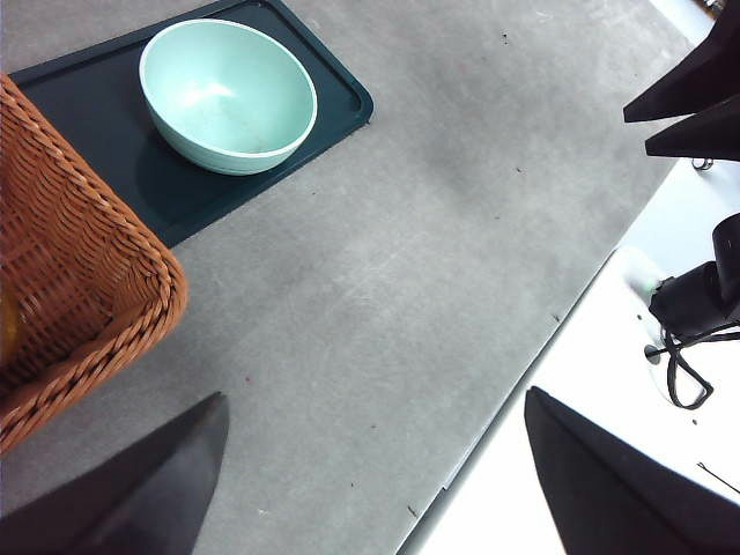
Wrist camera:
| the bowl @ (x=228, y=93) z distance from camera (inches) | 17 |
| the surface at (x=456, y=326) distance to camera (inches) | 17 |
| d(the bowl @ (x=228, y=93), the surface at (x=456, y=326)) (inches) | 10 |
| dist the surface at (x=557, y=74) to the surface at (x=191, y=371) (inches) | 22 |
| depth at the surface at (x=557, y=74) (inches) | 25 |
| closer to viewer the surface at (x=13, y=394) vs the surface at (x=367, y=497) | surface at (x=13, y=394) |
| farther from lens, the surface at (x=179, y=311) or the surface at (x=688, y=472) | surface at (x=688, y=472) |
